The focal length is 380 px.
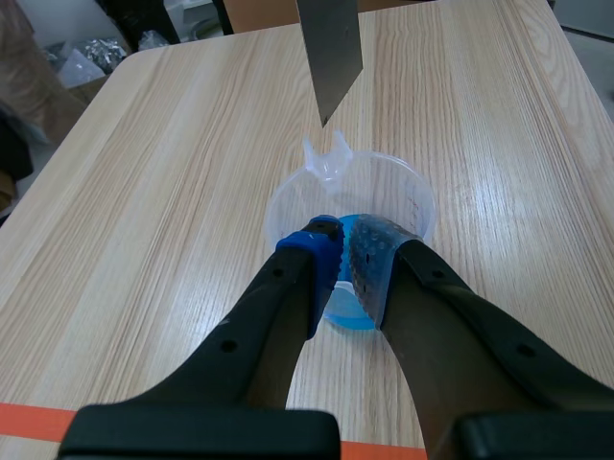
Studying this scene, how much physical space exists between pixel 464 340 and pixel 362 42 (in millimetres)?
490

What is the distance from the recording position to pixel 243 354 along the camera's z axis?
6.6 cm

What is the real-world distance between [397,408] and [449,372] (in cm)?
16.2

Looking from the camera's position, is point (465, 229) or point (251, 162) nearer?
point (465, 229)

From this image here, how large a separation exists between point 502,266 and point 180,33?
235.7 cm

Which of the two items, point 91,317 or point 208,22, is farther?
point 208,22

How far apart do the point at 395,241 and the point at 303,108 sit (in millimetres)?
351

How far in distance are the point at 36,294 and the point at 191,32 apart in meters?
2.185

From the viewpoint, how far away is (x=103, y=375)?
27.4cm

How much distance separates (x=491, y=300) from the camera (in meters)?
0.248

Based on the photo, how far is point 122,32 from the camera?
73.81 inches

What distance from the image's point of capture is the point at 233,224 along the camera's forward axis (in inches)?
13.29

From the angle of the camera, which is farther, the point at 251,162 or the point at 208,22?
the point at 208,22

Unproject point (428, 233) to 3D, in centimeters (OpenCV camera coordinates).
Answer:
(6.2, -0.2, 19.8)

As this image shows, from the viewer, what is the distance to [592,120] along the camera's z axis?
1.062ft

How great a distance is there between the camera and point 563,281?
246 mm

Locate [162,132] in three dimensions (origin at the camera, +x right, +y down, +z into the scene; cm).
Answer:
(-17.8, -12.6, 45.2)

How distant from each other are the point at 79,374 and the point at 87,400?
0.079ft

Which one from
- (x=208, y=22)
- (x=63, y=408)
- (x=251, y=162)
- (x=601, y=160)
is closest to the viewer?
(x=63, y=408)

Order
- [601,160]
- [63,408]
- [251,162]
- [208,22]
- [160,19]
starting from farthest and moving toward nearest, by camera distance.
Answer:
[208,22] > [160,19] > [251,162] > [601,160] > [63,408]

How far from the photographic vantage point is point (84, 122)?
51.0cm

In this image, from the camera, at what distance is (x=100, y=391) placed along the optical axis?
0.876ft

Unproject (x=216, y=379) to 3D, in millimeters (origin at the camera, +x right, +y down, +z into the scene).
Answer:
(-15, 23, 61)
